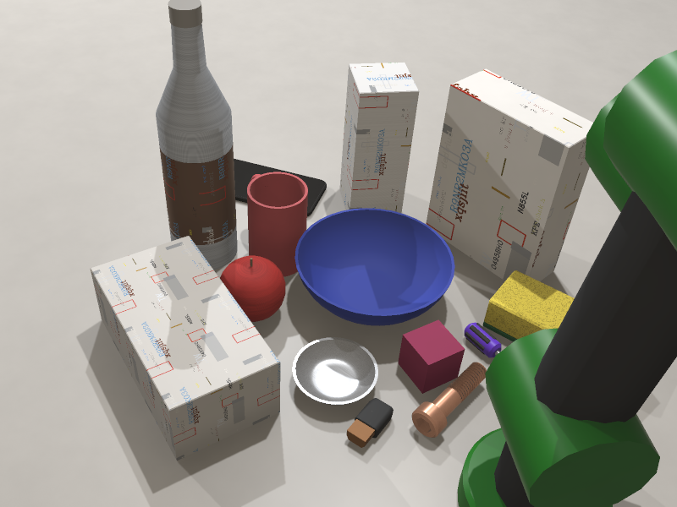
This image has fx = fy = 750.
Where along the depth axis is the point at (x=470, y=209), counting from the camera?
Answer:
86.2 cm
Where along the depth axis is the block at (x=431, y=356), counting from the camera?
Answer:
72.0 cm
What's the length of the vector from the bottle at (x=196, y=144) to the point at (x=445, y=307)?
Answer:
32.4 cm
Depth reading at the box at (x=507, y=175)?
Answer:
79.7 cm
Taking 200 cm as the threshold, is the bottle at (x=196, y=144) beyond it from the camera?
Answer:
no
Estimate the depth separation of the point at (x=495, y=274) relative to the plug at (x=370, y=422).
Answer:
18.3 cm
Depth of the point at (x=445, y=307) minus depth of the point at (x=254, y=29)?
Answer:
-49.1 cm
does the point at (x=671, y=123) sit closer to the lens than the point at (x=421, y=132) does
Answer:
yes
